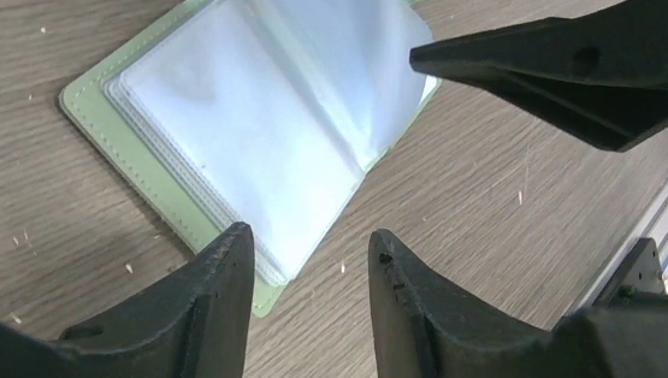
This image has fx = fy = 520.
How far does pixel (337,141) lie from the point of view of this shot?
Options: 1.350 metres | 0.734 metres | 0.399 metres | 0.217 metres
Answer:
0.217 metres
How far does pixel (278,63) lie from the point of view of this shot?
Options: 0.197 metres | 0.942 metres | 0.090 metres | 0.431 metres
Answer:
0.197 metres
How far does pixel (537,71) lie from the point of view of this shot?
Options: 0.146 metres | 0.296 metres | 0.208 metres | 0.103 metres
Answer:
0.146 metres
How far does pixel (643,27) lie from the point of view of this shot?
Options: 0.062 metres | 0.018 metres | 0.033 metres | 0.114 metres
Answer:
0.114 metres
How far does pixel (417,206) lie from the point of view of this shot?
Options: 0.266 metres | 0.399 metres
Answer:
0.266 metres
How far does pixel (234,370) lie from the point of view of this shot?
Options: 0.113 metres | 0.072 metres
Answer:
0.113 metres
